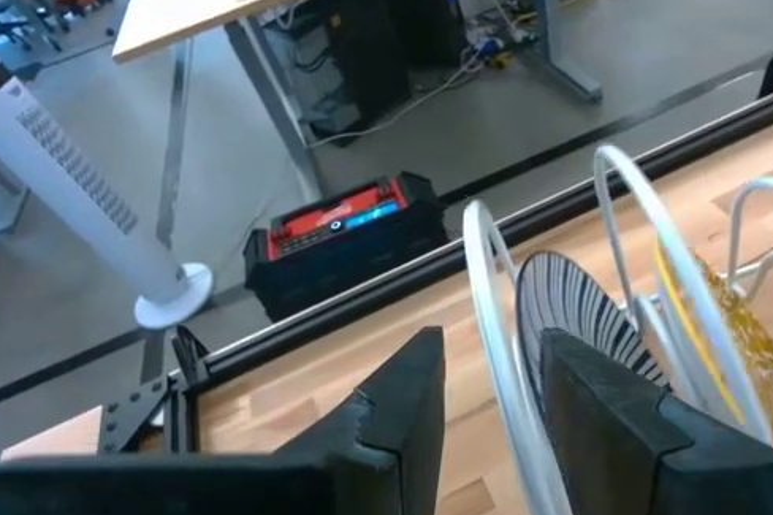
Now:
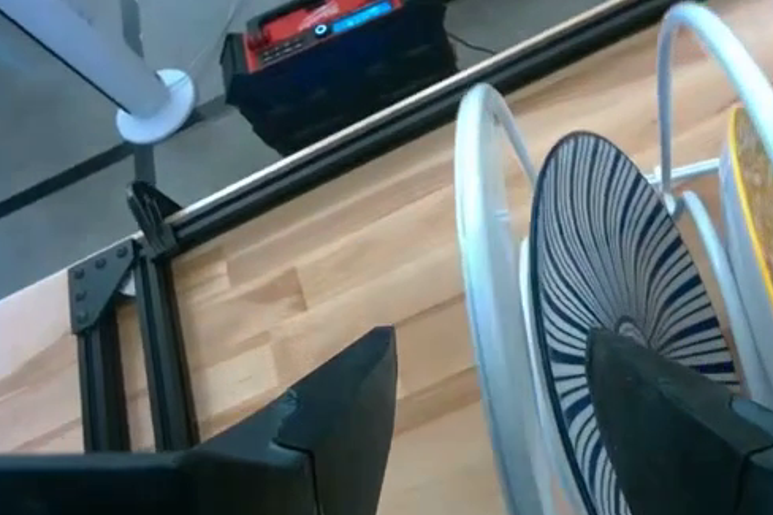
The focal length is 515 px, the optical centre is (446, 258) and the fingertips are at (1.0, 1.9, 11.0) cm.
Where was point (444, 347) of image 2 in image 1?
[455, 463]
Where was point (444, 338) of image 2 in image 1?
[455, 452]
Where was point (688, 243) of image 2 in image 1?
[649, 343]
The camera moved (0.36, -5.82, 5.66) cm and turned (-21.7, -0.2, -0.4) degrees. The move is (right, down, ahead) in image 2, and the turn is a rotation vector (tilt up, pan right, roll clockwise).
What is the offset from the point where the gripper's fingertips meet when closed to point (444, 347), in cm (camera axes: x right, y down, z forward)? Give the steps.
Same point in image 1: (455, 463)
Lens distortion: small
Without the rotation = (455, 463) rotated by (21.7, 0.2, 0.4) degrees = (455, 258)
Parallax in y = 258 − 347 = -89 px
Pixels from centre = 258 − 258 = 0 px
Depth = (focal length × move down − pixels from centre × move ahead) ÷ parallax = (515 × (-5.82) − 0 × 5.66) ÷ (-89) = (-2997.3 − 0) ÷ (-89) = -2997.3 ÷ (-89) = 33.7 cm
Right of the camera = (x − centre x) × depth ÷ focal length = (444 − 446) × 33.7 ÷ 515 = -0.1 cm
Down from the camera = (y − centre y) × depth ÷ focal length = (347 − 258) × 33.7 ÷ 515 = 5.8 cm
From the fingertips = (right, down, depth) − fingertips = (-0.1, 5.8, 33.7) − (1.0, 1.9, 11.0) = (-1.1, 3.9, 22.7) cm
If I closed now, would that point be between the fingertips? no
